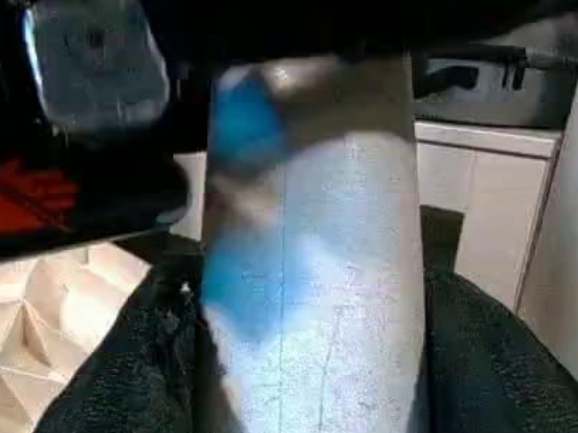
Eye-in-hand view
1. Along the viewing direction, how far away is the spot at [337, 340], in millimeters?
~86 millimeters.
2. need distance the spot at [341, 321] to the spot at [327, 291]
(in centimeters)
~0.5 centimeters.
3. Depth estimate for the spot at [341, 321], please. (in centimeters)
~8.7 centimeters.
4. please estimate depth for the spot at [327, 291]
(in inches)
~3.5 inches.
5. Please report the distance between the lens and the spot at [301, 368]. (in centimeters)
~8.4 centimeters.
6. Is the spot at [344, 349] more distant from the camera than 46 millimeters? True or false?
True.
